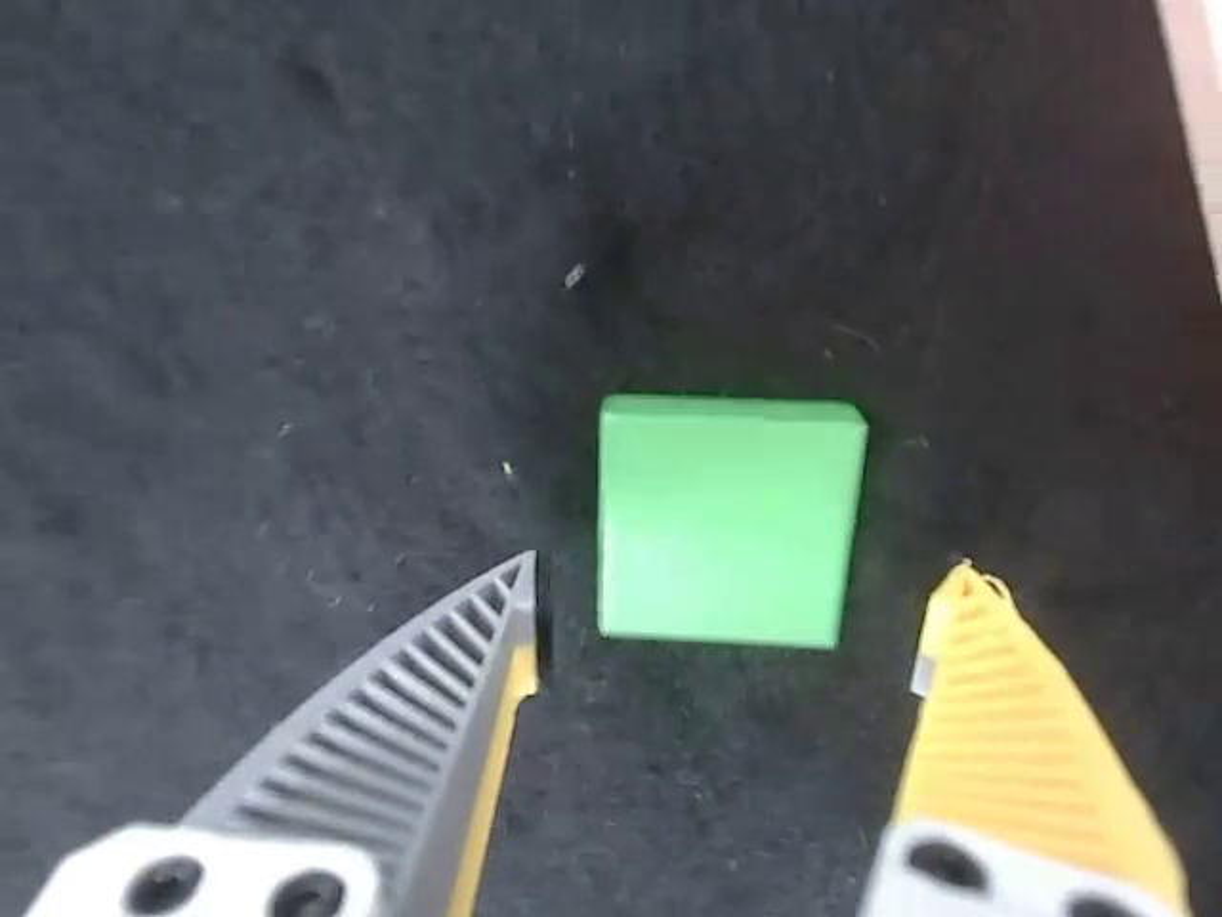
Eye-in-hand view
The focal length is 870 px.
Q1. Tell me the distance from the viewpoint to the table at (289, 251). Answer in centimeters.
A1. roughly 12.4 cm

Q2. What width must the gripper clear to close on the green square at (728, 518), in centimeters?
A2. roughly 3.6 cm

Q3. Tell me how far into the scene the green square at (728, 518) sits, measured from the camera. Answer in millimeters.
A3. roughly 121 mm

